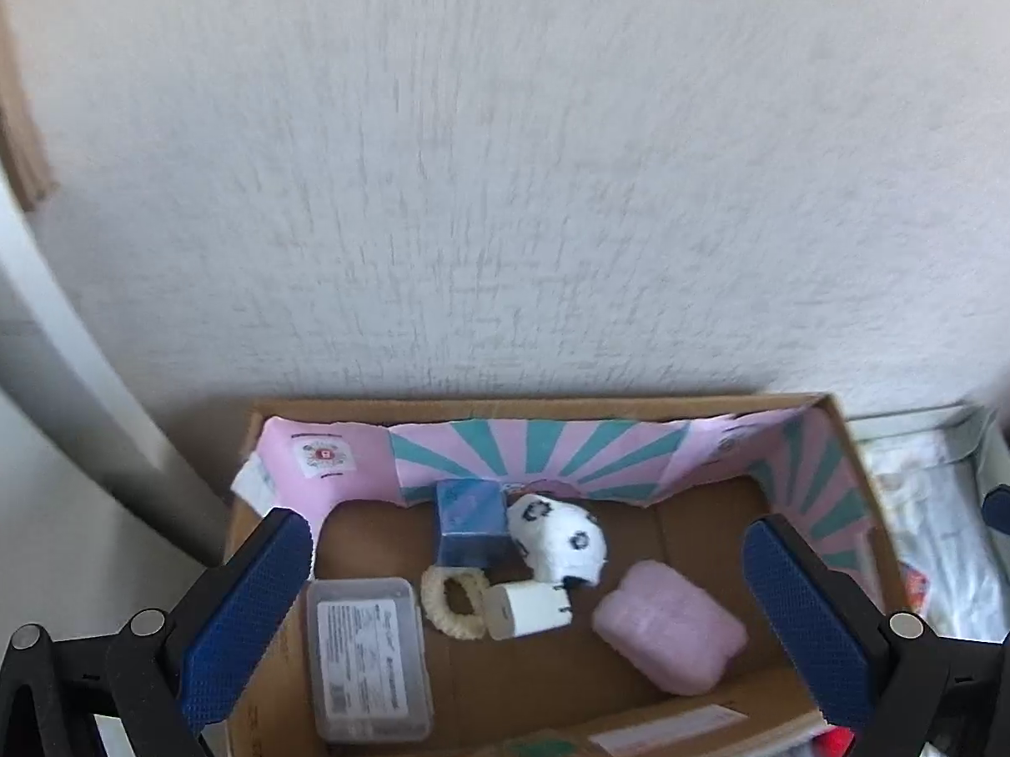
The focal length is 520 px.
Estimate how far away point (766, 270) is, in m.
0.188
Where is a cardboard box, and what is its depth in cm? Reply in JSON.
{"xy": [545, 719], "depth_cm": 22.9}
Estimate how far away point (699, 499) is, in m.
0.315
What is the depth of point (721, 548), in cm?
29.7
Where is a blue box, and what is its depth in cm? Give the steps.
Pixel: (470, 508)
Endpoints: (437, 524), (507, 523)
Span in pixels = √((507 − 437)² + (524 − 523)²) = 70 px
Physical span ≈ 3.4 cm
Distance from the camera = focal length × physical span / span in pixels = 520 × 3.4 / 70 = 25.3 cm
